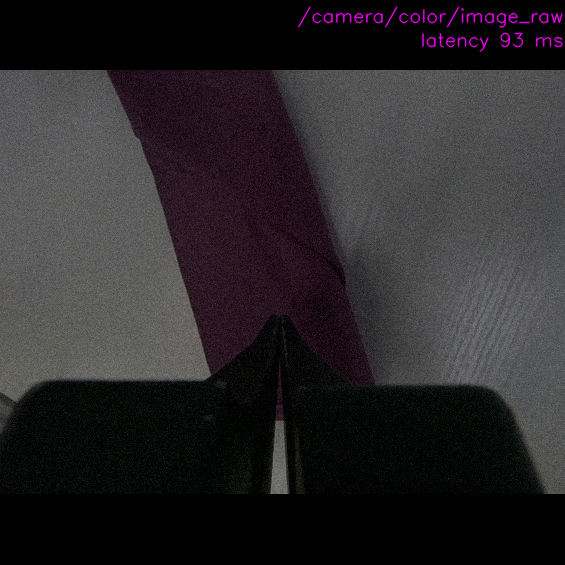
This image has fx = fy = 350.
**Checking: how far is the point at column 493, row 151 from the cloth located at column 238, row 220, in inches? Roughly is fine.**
5 in

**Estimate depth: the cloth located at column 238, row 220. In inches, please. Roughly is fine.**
7 in

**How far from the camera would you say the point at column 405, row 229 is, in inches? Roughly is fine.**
6 in

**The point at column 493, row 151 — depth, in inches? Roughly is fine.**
6 in

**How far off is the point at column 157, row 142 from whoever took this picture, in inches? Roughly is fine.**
7 in

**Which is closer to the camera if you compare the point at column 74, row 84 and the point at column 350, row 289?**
the point at column 350, row 289

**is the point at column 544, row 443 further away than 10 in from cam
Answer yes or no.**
no

